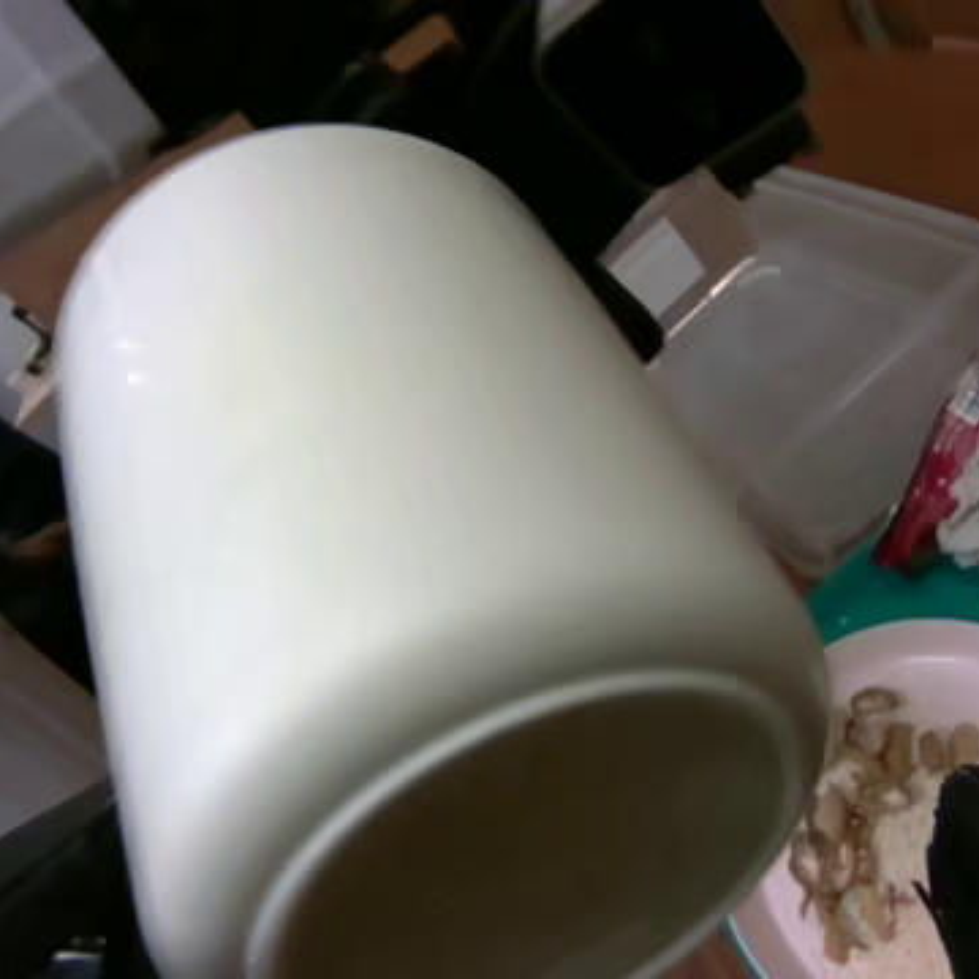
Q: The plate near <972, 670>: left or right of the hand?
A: right
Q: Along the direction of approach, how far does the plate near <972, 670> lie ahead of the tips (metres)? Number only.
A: 0.263
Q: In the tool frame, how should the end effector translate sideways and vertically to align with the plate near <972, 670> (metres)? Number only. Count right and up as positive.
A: 0.190, -0.174
